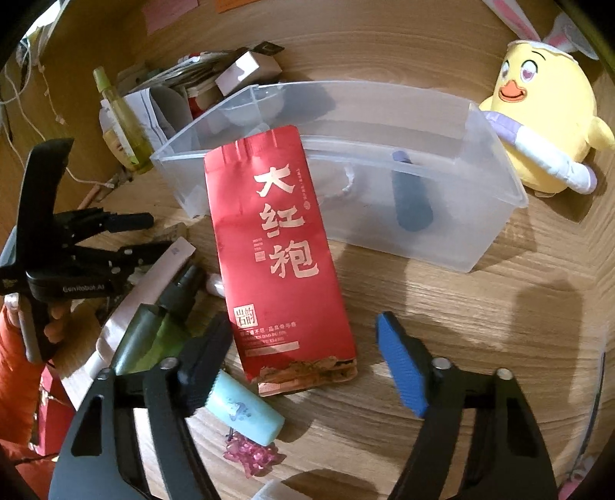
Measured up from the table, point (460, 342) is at 0 centimetres.
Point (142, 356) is 3 centimetres above the table.
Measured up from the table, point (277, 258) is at 5 centimetres.
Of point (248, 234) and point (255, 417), point (255, 417) is lower.
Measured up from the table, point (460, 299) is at 0 centimetres.
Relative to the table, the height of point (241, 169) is 8 centimetres.
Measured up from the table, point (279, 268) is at 5 centimetres.
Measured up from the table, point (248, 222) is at 6 centimetres.
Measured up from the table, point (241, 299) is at 4 centimetres.
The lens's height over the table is 14 centimetres.
